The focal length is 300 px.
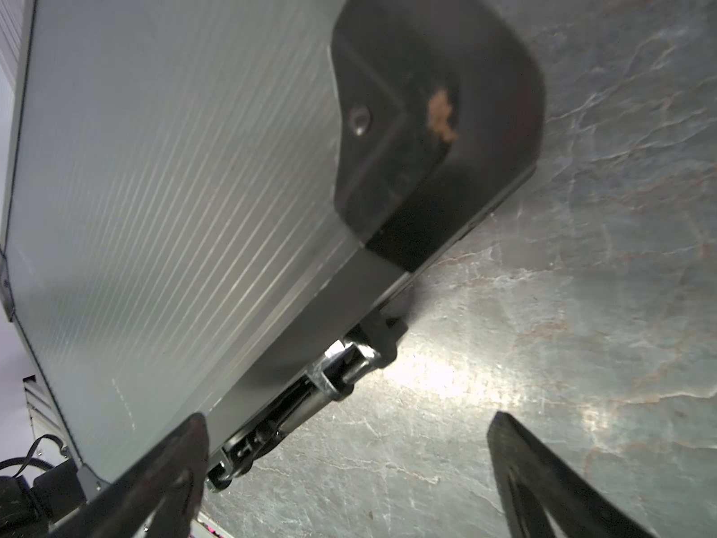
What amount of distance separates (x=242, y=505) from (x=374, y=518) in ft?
0.500

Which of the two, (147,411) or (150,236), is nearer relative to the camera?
(150,236)

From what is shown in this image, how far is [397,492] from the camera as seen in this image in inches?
8.08

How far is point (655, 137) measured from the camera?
0.398 feet

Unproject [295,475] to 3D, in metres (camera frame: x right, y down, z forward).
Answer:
(-0.053, 0.158, 0.250)

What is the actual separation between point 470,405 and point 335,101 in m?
0.164

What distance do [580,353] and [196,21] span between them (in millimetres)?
193

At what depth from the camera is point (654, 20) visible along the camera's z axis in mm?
116

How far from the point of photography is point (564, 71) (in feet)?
0.426

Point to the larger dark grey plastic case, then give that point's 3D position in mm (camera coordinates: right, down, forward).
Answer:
[174,195], at (-66, -24, 104)

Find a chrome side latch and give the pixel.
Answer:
[334,372]

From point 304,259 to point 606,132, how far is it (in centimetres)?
13.6

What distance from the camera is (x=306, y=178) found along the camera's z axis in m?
0.076

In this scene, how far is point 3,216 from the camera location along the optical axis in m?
0.198

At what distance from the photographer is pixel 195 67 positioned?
8.9 cm

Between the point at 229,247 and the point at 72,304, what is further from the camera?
the point at 72,304

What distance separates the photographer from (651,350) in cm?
13.3

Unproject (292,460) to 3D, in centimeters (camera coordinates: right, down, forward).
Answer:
(-5.4, 14.6, 24.9)

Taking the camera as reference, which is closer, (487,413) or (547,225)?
(547,225)
